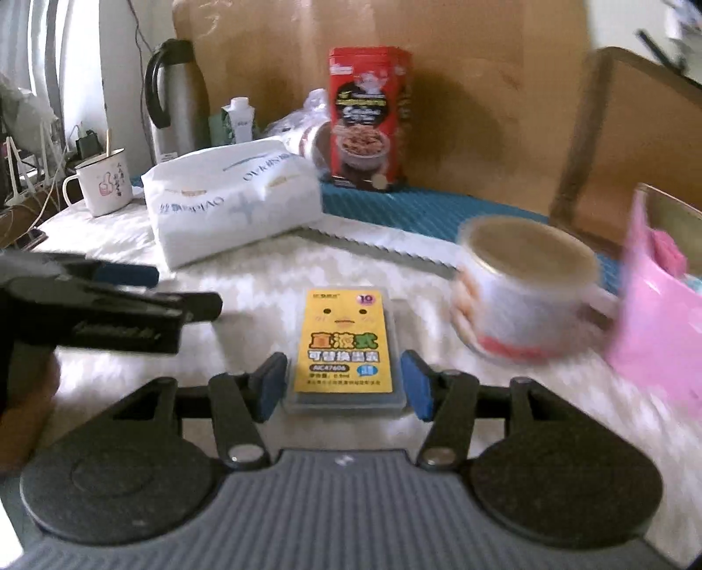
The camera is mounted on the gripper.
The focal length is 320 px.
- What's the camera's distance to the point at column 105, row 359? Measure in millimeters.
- 174 mm
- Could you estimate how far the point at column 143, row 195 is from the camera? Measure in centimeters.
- 44.6 cm
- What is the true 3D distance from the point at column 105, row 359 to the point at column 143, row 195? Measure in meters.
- 0.370 m
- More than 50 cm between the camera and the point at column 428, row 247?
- no
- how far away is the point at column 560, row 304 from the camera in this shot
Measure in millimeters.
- 140 mm
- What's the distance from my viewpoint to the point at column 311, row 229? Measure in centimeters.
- 30.6 cm
